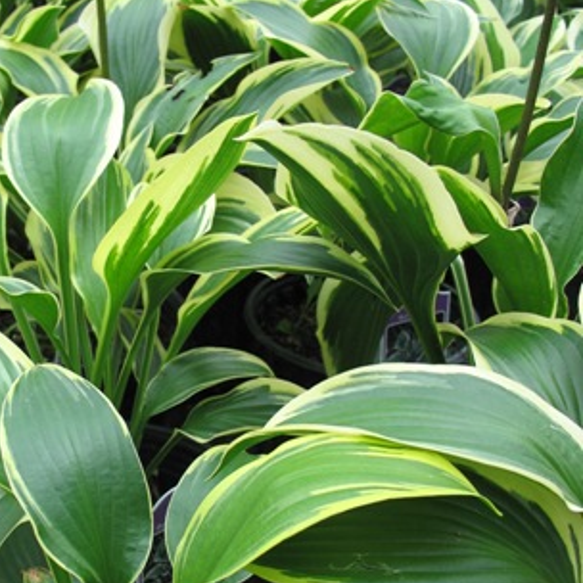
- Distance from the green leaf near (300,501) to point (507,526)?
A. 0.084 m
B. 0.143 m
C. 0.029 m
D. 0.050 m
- B
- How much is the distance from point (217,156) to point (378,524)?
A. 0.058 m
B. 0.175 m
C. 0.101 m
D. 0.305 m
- D
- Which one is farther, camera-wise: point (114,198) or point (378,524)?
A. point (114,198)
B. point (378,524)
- A
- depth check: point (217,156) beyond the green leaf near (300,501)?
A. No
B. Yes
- B
